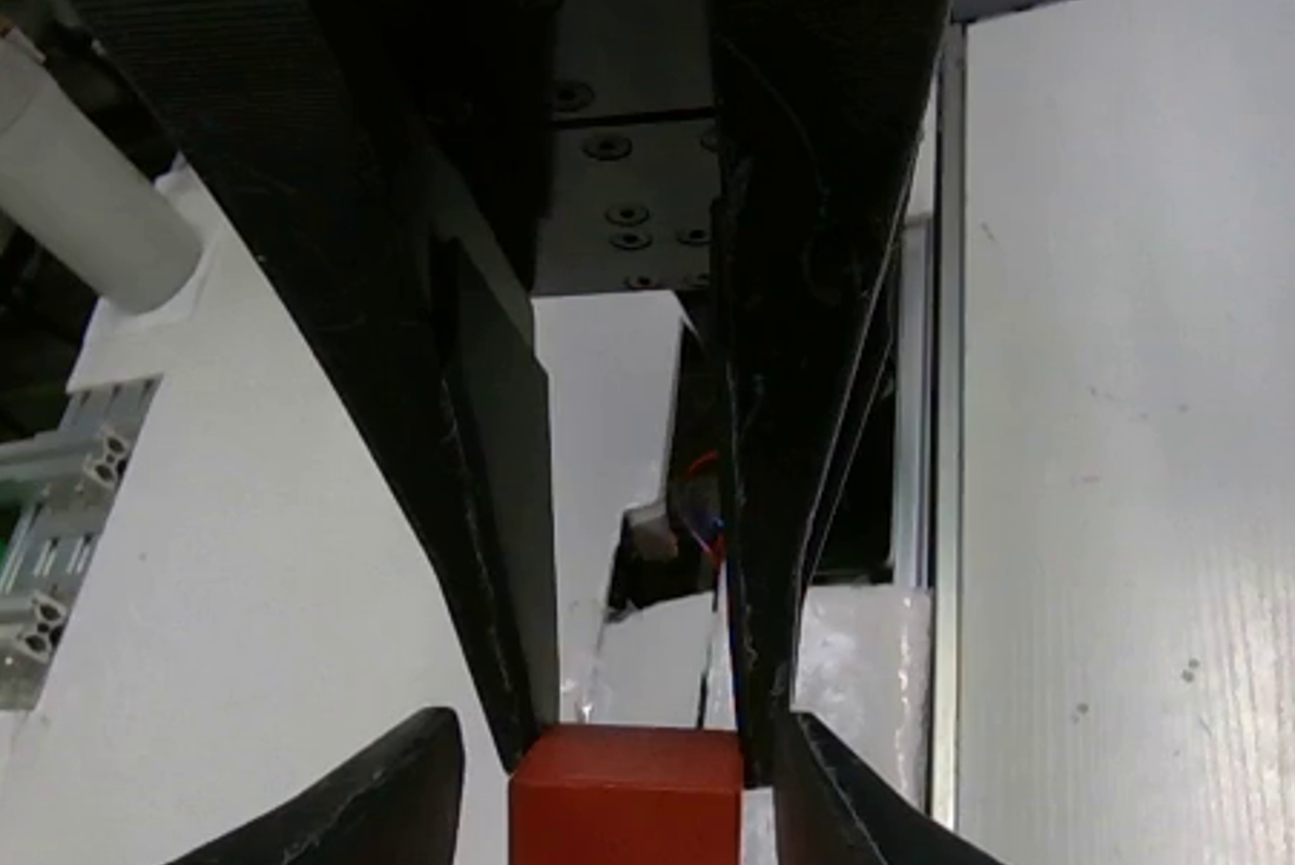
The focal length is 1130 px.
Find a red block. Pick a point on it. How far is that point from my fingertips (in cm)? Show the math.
Where the fingertips would meet: at (612, 734), depth ≈ 14.9 cm
Red block: at (621, 811), depth ≈ 14.4 cm
Ahead = object depth - fingertip depth = 14.4 - 14.9 = -0.5 cm
Right of the fingertips ≈ 0.1 cm
Down from the fingertips ≈ 0.9 cm
Total distance = √(ahead² + right² + down²) = √((-0.5)² + 0.1² + 0.9²) = 1.0 cm
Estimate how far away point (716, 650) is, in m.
0.489
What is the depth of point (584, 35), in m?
0.125
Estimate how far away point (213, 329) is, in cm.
75.0
